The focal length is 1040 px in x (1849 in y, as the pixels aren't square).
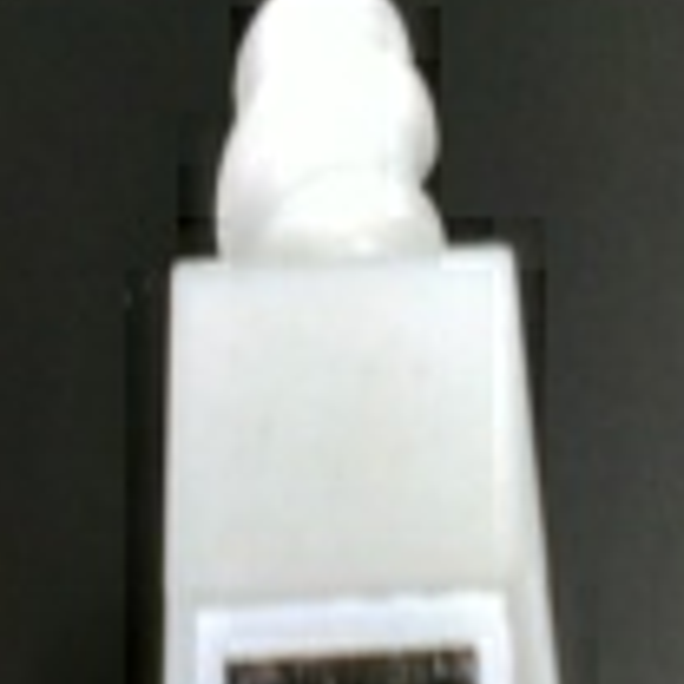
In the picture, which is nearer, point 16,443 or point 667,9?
point 16,443

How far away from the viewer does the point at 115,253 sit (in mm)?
129

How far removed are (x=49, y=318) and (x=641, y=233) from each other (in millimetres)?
74

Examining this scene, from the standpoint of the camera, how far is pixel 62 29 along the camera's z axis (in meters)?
0.140

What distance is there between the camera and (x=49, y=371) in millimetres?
123

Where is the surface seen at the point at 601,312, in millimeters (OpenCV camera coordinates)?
(32, -2, 130)

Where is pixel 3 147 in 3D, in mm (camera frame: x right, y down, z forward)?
(-44, -14, 133)

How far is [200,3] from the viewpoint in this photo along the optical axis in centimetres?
14.3

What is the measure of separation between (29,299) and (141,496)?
0.022m

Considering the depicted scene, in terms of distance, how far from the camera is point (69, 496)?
117mm

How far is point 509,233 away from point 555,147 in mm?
11

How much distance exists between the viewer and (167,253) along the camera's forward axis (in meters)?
0.129

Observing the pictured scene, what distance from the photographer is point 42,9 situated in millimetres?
141

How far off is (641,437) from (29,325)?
0.074 m

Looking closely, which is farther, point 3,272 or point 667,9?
point 667,9

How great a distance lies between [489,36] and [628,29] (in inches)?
0.75

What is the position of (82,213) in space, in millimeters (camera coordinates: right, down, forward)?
(-33, -9, 130)

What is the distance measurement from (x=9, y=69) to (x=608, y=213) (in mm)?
79

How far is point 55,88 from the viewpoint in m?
0.137

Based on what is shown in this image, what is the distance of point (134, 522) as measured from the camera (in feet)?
0.383
